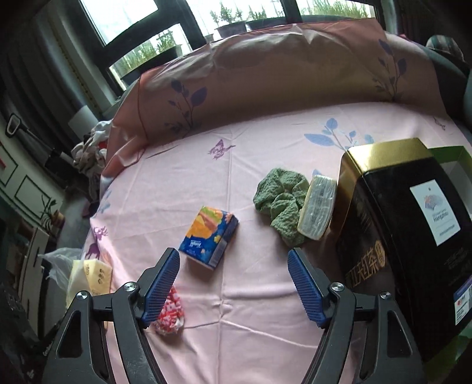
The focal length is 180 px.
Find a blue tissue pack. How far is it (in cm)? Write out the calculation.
Position in the image: (209, 236)
Opposite edges: (195, 260), (223, 210)
Span in the image = sqrt((223 - 195)^2 + (260 - 210)^2) = 57 px
True span ≈ 7.3 cm
Depth = focal length * true span / span in the image = 180 * 7.3 / 57 = 23.1 cm
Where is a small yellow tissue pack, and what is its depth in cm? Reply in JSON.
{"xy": [317, 206], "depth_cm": 14.0}
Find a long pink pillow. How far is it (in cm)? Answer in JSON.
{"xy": [265, 73], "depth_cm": 35.7}
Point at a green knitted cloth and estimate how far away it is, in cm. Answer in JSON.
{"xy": [280, 203], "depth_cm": 21.6}
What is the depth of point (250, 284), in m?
0.197
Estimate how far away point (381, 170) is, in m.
0.088
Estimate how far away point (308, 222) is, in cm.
14.1
